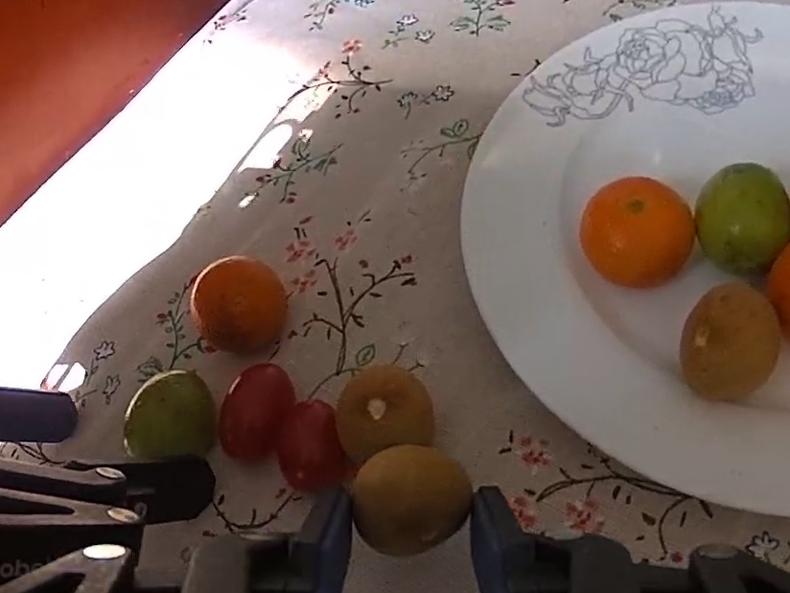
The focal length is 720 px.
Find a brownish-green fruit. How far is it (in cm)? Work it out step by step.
Pixel: (413, 493)
Edges: (405, 446), (419, 553)
Size in the image = √((419 - 405)² + (553 - 446)²) = 108 px
True size ≈ 2.2 cm
Distance from the camera = focal length · true size / size in the image = 720 · 2.2 / 108 = 14.7 cm
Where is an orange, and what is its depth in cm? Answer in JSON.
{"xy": [637, 225], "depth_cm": 18.7}
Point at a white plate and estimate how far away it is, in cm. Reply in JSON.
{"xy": [674, 95], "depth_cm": 24.0}
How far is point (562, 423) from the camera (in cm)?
19.4
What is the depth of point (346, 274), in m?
0.241
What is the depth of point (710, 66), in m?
0.240
